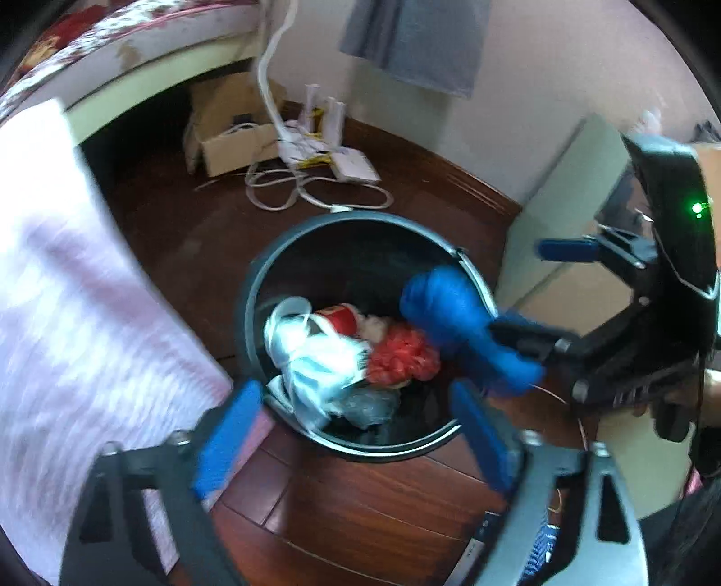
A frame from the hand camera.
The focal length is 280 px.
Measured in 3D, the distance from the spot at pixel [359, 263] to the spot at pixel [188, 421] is twenty-six centimetres.
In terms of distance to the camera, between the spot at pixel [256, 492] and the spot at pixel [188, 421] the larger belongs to the spot at pixel [256, 492].
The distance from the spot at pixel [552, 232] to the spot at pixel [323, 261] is forty-four centimetres.
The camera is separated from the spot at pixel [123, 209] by fifty-two centimetres.
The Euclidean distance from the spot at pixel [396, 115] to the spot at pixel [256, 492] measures ninety-two centimetres.
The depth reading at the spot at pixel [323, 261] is thirty-two centimetres.
